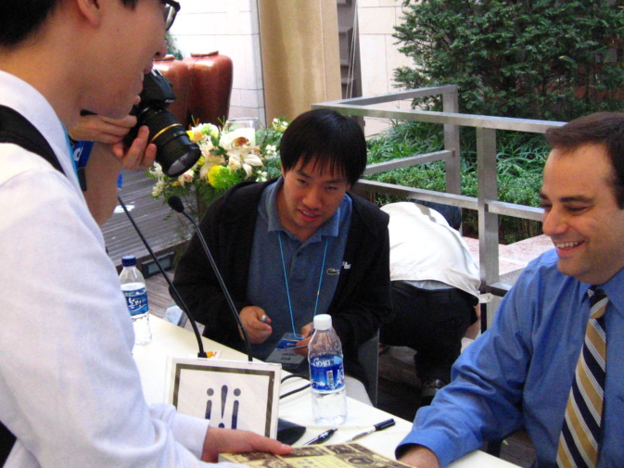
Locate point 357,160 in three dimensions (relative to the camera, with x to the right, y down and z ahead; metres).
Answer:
(0.11, -0.18, 2.13)

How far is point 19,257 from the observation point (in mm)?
702

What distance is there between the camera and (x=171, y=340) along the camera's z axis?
7.02ft

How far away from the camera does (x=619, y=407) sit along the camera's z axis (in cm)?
148

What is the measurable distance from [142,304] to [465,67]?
4.37 m

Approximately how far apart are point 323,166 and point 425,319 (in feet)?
3.41

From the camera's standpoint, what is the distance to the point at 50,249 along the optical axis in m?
0.71

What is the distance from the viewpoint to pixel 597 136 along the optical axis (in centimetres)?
154

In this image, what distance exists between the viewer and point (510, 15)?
5.83 m

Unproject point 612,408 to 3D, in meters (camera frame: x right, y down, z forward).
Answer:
(0.52, 0.30, 1.49)

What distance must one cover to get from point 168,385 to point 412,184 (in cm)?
441

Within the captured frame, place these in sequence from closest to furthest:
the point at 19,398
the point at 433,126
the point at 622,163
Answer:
the point at 19,398 < the point at 622,163 < the point at 433,126

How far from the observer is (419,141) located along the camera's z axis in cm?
643

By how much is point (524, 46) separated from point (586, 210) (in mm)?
4642

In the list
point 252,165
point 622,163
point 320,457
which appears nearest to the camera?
point 320,457

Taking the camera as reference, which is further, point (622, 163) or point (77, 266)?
point (622, 163)

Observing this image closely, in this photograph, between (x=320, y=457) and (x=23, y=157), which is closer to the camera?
(x=23, y=157)

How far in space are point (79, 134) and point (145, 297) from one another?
80 centimetres

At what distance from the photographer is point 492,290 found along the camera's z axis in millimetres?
3106

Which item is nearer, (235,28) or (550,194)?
(550,194)

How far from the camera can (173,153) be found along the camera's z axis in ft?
4.59

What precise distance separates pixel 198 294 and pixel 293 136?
47 cm

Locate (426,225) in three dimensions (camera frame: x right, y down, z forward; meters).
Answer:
(0.42, -0.03, 3.19)
